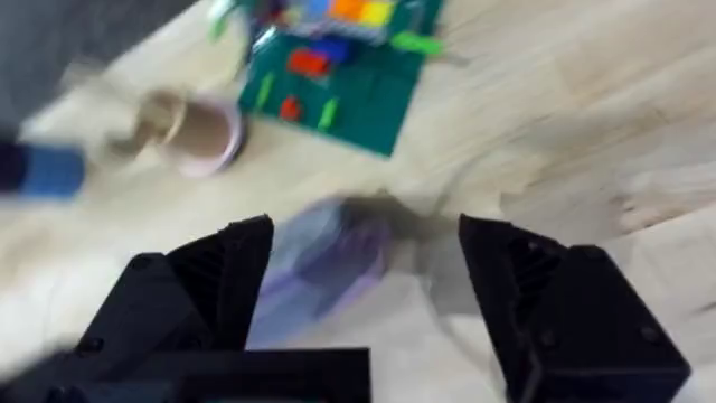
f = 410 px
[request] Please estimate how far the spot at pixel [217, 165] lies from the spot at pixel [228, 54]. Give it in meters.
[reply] 0.112 meters
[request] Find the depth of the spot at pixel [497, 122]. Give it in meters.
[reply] 0.307 meters
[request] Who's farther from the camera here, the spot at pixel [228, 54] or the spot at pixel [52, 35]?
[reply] the spot at pixel [52, 35]
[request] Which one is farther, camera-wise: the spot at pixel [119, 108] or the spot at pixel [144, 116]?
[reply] the spot at pixel [119, 108]
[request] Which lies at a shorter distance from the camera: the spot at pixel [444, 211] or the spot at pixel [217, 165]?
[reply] the spot at pixel [444, 211]
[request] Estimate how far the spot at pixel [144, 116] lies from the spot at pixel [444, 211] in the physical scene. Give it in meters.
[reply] 0.260 meters
